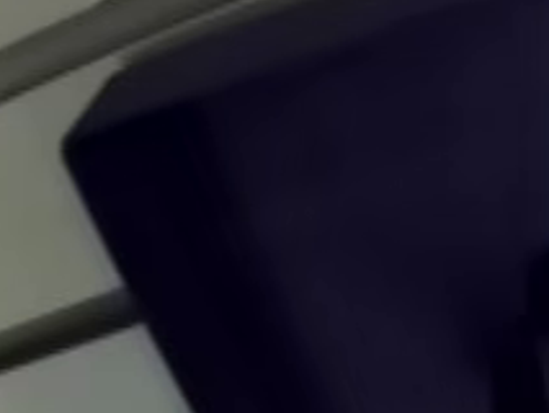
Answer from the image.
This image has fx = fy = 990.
Who's closer to the camera, point (x=112, y=218) or point (x=398, y=329)?
point (x=112, y=218)
What's the spatial distance between the black tray at (x=344, y=218) and point (x=225, y=127) (cm)? Number only.
2.6
How long would a straight line from point (x=112, y=218) to point (x=472, y=114) be (cm)? Number only.
6.0
Can you measure point (x=444, y=76) to point (x=398, y=329) (cm)? Number only.
4.8
What distance is there between point (x=233, y=352) and point (x=542, y=148) (cm)? Number only.
6.4
How far is the black tray at (x=344, y=218) from me, looking through this camera (cm)? Number only.
17.0
